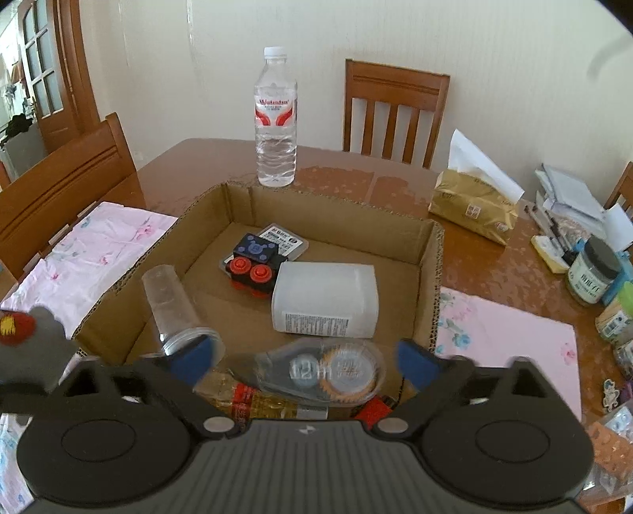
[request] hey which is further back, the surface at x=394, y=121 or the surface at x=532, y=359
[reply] surface at x=394, y=121
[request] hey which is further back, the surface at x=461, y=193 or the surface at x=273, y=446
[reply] surface at x=461, y=193
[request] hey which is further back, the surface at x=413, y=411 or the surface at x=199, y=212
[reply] surface at x=199, y=212
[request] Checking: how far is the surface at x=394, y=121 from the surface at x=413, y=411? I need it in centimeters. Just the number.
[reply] 112.9
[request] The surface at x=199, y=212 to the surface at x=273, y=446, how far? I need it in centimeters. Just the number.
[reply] 29.4
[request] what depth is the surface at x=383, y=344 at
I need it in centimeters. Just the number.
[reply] 24.4
